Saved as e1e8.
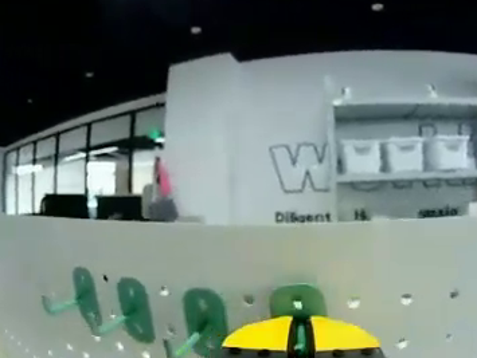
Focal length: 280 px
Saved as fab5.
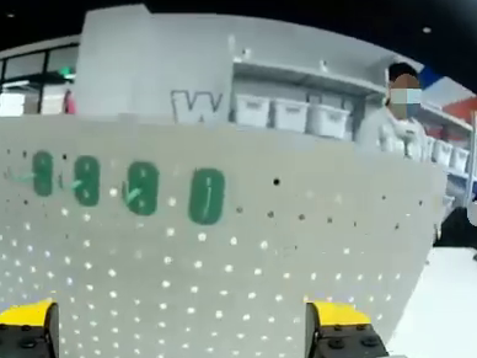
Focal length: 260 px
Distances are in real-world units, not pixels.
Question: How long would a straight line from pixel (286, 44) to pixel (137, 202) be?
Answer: about 2.88m

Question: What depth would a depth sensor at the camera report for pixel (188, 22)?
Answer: about 2.51m

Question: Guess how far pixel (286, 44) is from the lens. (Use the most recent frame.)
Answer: about 2.59m

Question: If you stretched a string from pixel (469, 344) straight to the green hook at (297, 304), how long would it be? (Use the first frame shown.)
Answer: about 0.10m

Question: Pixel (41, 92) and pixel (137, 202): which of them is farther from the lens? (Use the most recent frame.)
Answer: pixel (41, 92)

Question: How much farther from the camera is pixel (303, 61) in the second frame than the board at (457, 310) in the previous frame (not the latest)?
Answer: 2.51m

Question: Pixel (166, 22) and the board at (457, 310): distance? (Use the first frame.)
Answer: about 2.80m

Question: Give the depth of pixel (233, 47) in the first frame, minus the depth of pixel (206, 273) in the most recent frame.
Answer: 2.53m

